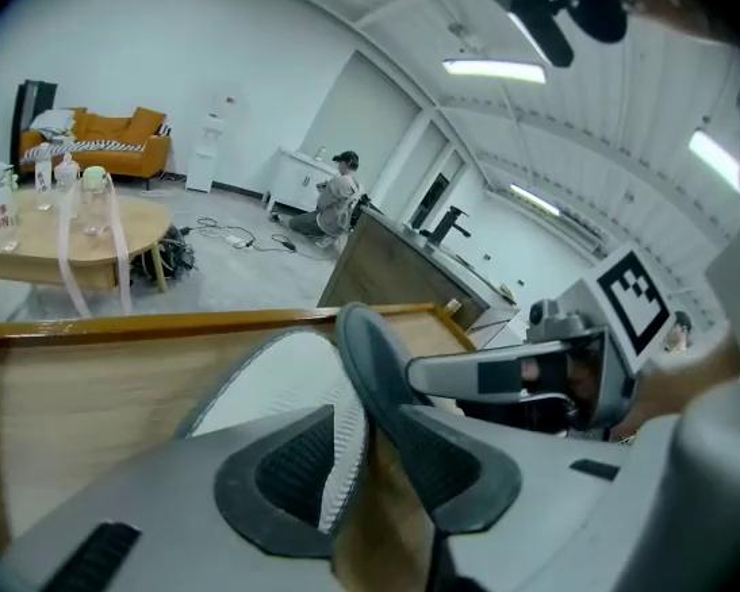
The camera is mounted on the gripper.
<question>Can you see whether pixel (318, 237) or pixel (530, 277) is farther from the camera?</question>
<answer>Pixel (530, 277)</answer>
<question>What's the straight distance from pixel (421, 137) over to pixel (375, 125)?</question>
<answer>3.2 ft</answer>
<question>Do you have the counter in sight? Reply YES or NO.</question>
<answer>YES</answer>
